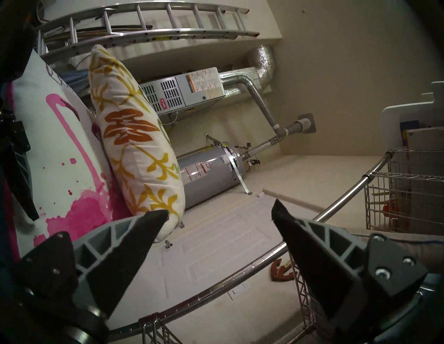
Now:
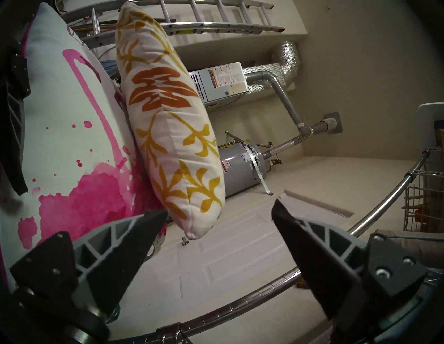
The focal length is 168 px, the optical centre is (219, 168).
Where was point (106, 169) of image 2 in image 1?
[89, 194]
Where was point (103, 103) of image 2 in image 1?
[83, 140]
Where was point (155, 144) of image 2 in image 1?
[125, 171]
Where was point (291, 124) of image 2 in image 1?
[268, 126]
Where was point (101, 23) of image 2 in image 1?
[78, 31]
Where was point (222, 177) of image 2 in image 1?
[180, 193]
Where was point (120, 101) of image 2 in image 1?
[96, 132]
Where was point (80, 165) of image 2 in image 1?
[70, 194]
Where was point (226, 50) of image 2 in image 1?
[203, 55]
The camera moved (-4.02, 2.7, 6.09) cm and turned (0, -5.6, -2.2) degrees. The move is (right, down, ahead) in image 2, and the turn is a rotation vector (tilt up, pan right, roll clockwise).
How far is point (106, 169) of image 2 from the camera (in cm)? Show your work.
In image 1: (89, 194)
Lens distortion: too large to triangulate
Estimated depth ≈ 15.3 cm
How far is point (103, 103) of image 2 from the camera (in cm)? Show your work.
In image 1: (83, 140)
Lens distortion: too large to triangulate
Estimated depth ≈ 17.8 cm
